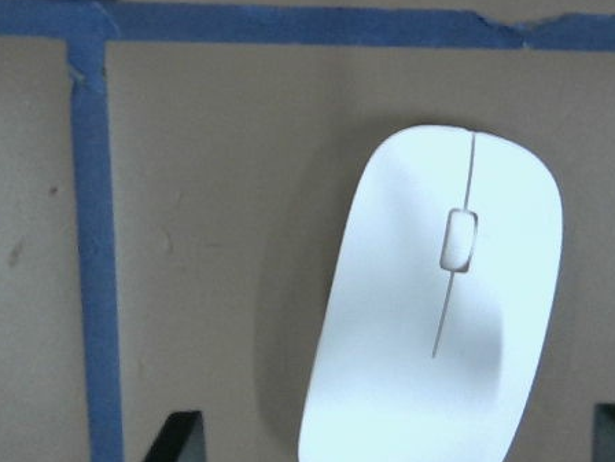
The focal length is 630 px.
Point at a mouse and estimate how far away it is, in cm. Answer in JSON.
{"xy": [446, 274], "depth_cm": 15.8}
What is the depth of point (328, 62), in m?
0.169
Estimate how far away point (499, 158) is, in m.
0.161
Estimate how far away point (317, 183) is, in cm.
17.5
